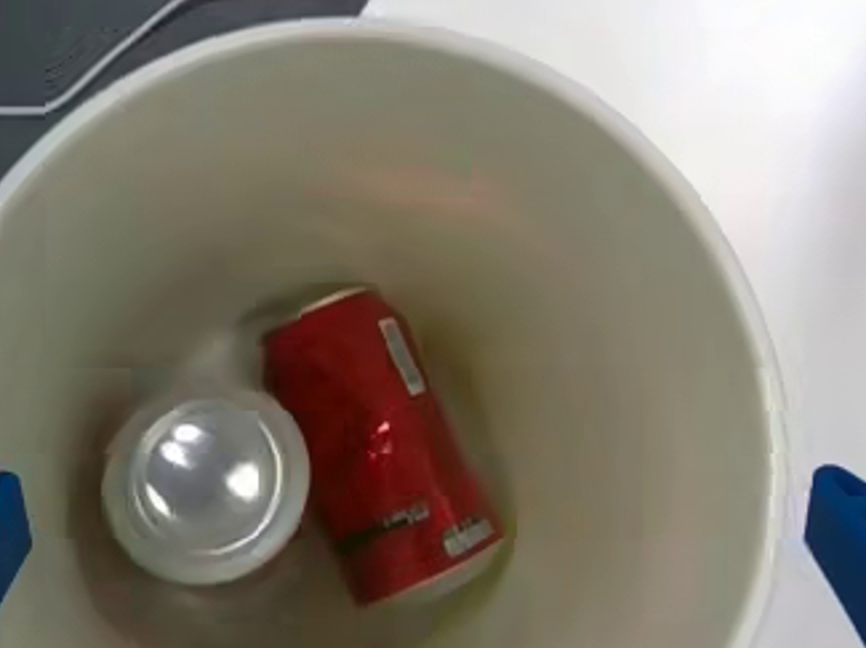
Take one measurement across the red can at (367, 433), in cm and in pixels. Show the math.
True size ≈ 10.7 cm
Edges: (310, 308), (436, 582)
Size in pixels = √((436 − 310)² + (582 − 308)²) = 302 px
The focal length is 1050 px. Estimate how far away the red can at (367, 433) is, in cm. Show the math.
Distance = focal length × true size ÷ size in pixels = 1050 × 10.7 ÷ 302 = 37.2 cm
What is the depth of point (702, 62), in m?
0.578
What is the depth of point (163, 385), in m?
0.404
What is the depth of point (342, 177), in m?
0.345
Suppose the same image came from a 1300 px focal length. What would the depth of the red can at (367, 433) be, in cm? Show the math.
Distance = focal length × true size ÷ size in pixels = 1300 × 10.7 ÷ 302 = 46.1 cm
